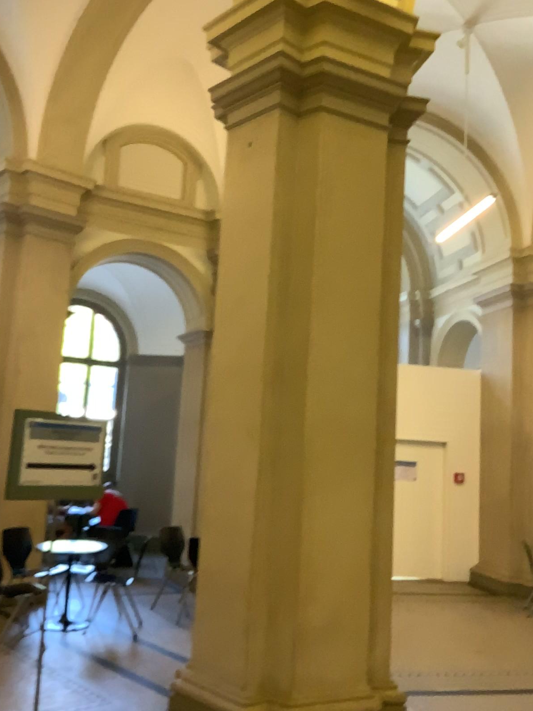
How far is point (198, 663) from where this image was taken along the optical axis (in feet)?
14.6

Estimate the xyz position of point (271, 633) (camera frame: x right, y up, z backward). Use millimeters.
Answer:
(31, -1682, -4373)

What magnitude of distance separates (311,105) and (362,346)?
1632mm

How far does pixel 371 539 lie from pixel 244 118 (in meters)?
2.95

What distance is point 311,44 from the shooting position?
4.80 metres

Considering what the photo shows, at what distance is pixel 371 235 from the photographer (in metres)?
4.86

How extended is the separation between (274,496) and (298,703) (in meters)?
1.21

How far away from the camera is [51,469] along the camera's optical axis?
11.0 ft

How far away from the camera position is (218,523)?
4.55 meters

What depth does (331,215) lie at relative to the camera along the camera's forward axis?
4.71 metres

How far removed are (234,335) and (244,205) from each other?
2.88ft

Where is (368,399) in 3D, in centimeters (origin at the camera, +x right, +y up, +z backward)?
(68, -29, -482)

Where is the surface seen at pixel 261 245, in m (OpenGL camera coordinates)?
(-0.03, 0.71, -4.62)

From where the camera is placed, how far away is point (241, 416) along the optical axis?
4.56 metres

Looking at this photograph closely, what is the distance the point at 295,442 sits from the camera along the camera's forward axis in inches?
177

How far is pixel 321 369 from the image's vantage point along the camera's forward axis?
4581 mm

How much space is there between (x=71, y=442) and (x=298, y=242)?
2.04m

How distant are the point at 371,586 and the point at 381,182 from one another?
2.74 m
